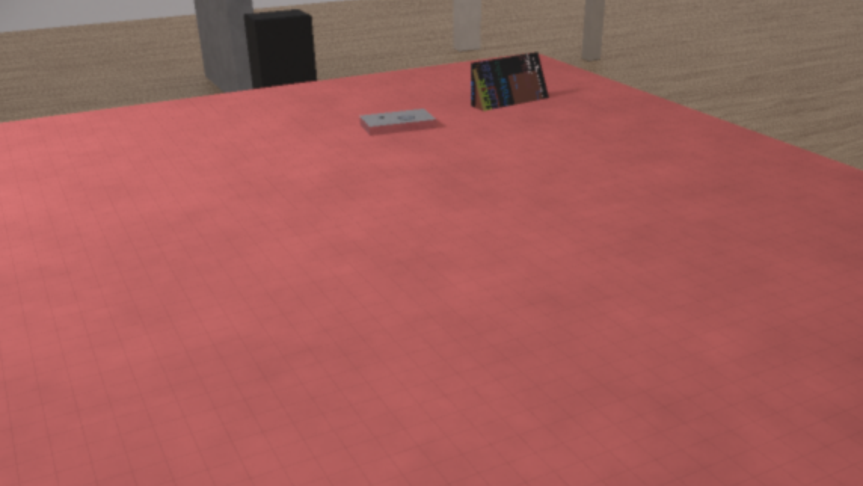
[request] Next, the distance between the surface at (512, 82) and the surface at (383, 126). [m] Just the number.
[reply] 0.181
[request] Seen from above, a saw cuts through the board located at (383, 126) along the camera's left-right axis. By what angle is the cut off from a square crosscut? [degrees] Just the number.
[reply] 72
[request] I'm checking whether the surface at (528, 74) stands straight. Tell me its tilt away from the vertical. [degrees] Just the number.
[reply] 27
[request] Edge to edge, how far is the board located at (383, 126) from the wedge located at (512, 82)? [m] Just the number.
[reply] 0.066
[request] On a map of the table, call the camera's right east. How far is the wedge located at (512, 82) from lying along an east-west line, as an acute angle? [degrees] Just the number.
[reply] 32
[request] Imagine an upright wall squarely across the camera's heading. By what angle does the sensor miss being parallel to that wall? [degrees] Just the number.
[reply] 25
